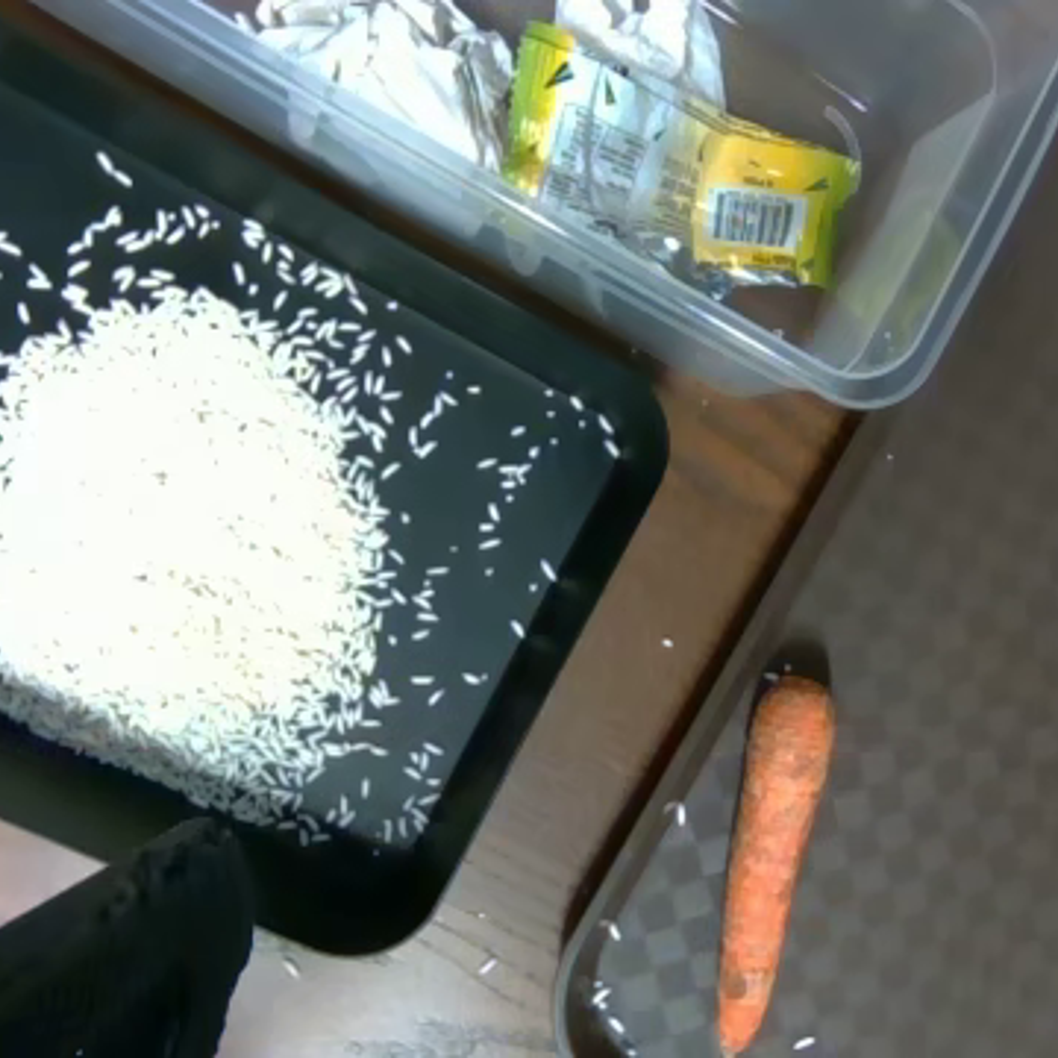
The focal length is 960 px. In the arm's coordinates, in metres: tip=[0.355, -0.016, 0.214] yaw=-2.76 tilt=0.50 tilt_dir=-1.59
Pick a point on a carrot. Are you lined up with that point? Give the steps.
Carrot: at (789, 739)
Where the gripper would land: (511, 632)
Offset right in the picture ≈ 0.086 m
Offset up in the picture ≈ -0.031 m
Picture right, in the arm's axes = (cos(yaw), sin(yaw)) = (cos(-2.76), sin(-2.76)) = (-0.928, -0.372)
Picture up, in the arm's axes = (-sin(yaw), cos(yaw)) = (0.372, -0.928)
Move = offset right · picture right + offset up · picture up = 0.086 · (-0.928, -0.372) + (-0.031) · (0.372, -0.928) = (-0.091, -0.003) m
Target = tip + move = (0.355, -0.016) + (-0.091, -0.003) = (0.264, -0.019) m
Distance to move = √((-0.091)² + (-0.003)²) = 0.091 m
Lined up (within 0.02 m)? 0.091 ≥ 0.02, so no
